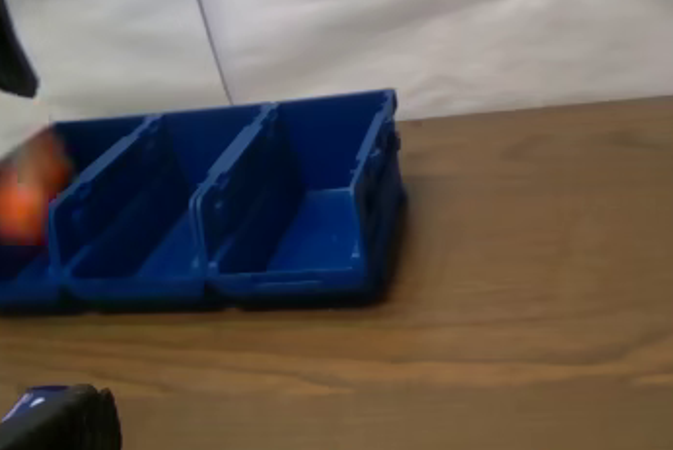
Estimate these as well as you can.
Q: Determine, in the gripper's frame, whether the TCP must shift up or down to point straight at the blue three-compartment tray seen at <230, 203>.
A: Down
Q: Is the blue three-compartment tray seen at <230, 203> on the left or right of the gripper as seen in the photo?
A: Left
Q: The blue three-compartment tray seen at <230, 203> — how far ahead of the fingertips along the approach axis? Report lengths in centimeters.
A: Around 27 centimeters
